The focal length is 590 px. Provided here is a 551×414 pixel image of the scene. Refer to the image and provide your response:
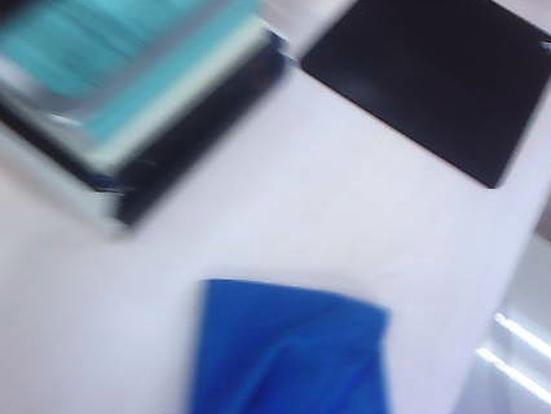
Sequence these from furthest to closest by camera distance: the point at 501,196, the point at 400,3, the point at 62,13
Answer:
the point at 400,3 > the point at 501,196 > the point at 62,13

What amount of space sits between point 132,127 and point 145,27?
98mm

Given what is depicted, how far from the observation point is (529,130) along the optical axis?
73.8 centimetres

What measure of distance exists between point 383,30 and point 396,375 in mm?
438

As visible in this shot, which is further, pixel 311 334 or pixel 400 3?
pixel 400 3

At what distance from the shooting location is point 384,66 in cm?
72.4

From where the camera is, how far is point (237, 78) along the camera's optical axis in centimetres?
59.9

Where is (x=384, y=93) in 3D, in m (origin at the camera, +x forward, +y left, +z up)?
(0.701, -0.129, 0.134)

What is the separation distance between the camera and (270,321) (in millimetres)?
505

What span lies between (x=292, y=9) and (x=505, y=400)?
1146 millimetres

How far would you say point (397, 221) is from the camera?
0.619 metres

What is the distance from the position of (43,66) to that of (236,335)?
0.277 m

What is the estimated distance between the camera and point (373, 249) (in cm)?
59.5

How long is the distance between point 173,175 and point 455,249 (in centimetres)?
29.9

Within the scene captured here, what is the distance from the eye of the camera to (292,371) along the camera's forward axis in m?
0.479

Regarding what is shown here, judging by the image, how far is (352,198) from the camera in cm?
62.0

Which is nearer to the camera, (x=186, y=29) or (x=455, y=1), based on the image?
(x=186, y=29)

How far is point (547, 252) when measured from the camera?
1719mm

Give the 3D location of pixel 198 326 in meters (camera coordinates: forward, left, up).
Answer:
(0.500, 0.066, -0.102)

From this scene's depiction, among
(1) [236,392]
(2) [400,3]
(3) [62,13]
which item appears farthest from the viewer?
(2) [400,3]

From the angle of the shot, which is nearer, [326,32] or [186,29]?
[186,29]

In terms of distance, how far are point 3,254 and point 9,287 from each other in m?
0.032

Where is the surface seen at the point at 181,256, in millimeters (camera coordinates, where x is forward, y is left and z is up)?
(538, 87, -46)
